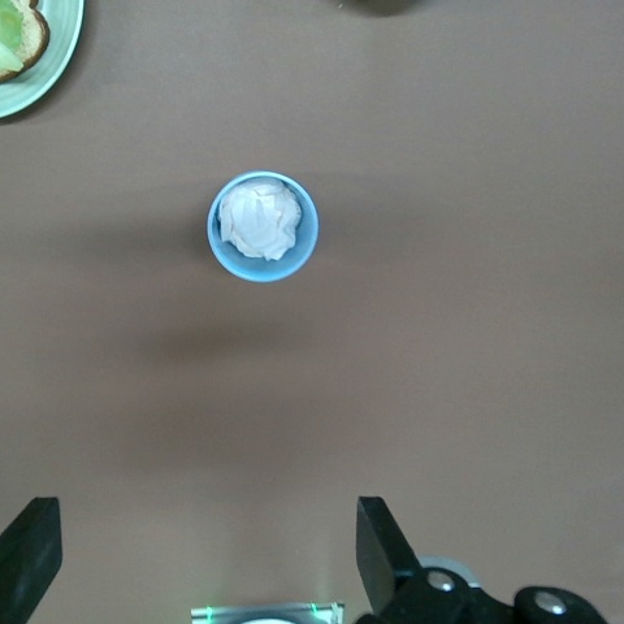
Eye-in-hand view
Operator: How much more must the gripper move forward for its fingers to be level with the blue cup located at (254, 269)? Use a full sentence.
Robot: Along where the gripper points, the separation between its tips and the blue cup located at (254, 269) is 241 mm.
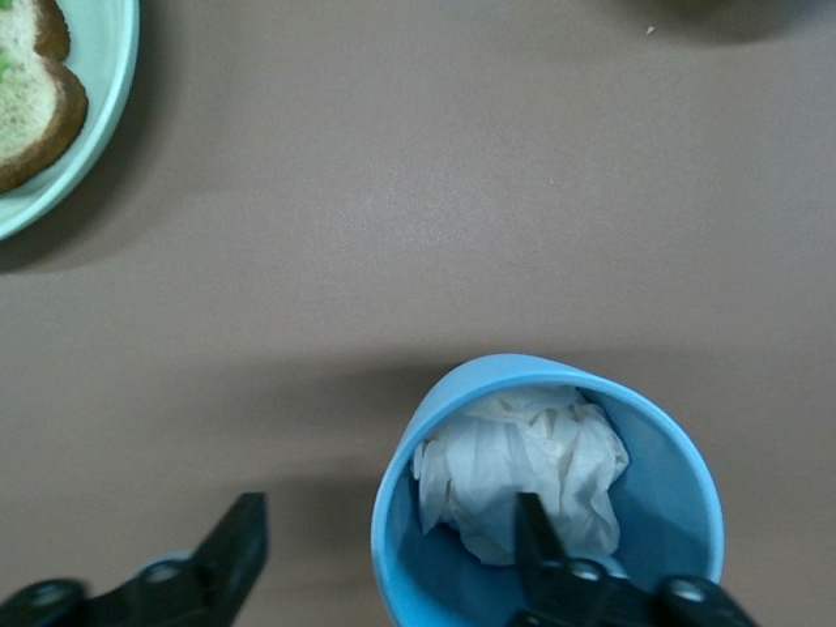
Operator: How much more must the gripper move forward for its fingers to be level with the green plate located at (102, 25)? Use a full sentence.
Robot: Along where the gripper points, the separation between its tips and the green plate located at (102, 25) is 50 mm.
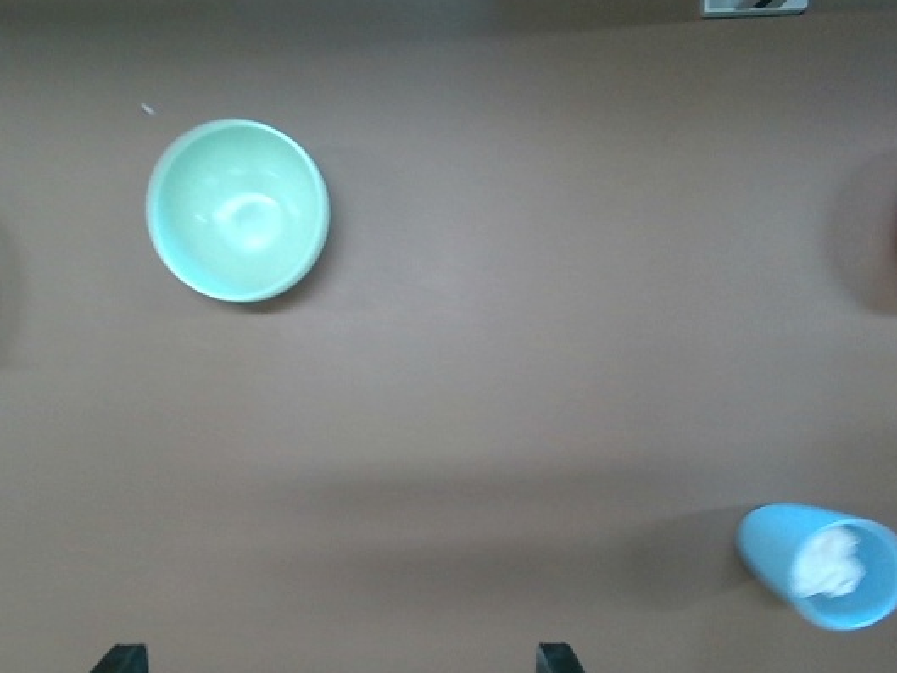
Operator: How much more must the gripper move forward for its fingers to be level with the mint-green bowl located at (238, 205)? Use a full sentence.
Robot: Along where the gripper points, the separation between its tips and the mint-green bowl located at (238, 205) is 390 mm.
